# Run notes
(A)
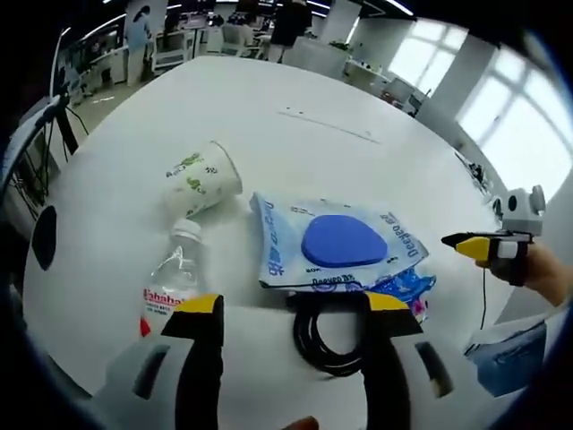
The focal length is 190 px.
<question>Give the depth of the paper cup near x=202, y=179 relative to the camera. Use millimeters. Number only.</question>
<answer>167</answer>
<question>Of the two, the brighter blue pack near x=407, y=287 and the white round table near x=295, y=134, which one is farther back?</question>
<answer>white round table</answer>
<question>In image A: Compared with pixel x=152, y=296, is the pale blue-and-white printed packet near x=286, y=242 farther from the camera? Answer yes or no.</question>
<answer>yes</answer>
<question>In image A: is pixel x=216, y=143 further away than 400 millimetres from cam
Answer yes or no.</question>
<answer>no</answer>
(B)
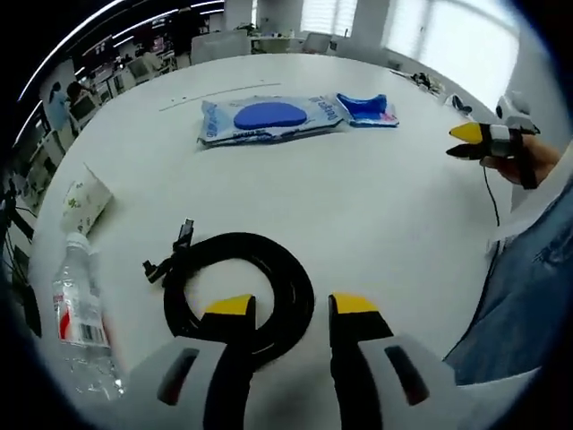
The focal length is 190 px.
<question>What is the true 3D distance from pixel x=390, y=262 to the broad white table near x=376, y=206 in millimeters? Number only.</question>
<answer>63</answer>
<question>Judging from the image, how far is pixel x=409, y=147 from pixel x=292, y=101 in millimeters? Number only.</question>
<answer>218</answer>
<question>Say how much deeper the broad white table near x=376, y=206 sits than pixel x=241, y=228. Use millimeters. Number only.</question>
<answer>26</answer>
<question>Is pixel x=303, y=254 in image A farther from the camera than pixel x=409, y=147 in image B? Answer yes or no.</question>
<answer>no</answer>
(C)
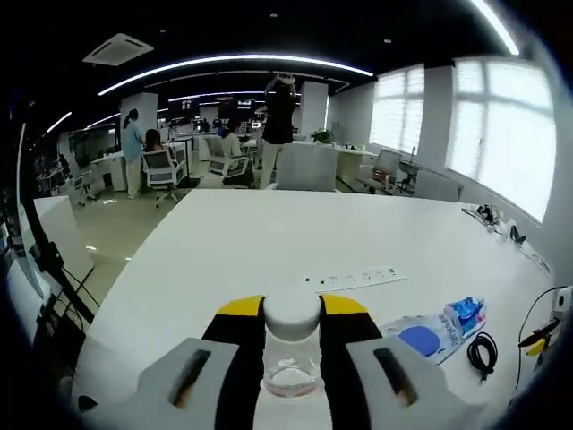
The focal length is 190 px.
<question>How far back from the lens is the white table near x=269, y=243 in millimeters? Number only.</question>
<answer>515</answer>
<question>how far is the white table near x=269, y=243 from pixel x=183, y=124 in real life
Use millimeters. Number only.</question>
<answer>3300</answer>
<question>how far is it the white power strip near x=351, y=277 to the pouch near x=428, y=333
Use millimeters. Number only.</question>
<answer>230</answer>
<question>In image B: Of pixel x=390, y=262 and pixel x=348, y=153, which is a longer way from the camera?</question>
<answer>pixel x=348, y=153</answer>
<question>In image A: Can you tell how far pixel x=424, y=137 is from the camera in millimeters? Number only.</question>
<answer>728</answer>
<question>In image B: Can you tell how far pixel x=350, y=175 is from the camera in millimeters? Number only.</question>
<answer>207</answer>
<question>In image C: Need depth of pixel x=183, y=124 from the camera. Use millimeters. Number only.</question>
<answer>2691</answer>
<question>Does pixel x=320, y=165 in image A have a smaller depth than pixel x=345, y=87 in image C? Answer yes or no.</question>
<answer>yes</answer>
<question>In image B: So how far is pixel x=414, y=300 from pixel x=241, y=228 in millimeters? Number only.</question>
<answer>169</answer>
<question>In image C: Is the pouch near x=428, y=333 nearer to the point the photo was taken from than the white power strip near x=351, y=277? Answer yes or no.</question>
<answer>yes</answer>
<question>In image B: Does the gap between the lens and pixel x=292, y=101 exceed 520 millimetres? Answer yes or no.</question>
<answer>no</answer>
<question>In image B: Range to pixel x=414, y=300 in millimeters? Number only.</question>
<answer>129</answer>
